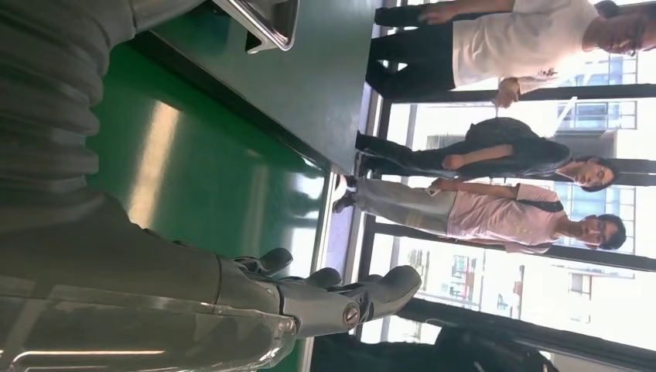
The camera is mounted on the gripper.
Operator: Tell me the distance from the viewpoint to the spot at (165, 29).
a: 2 inches b: 24 inches c: 5 inches d: 11 inches
Robot: d
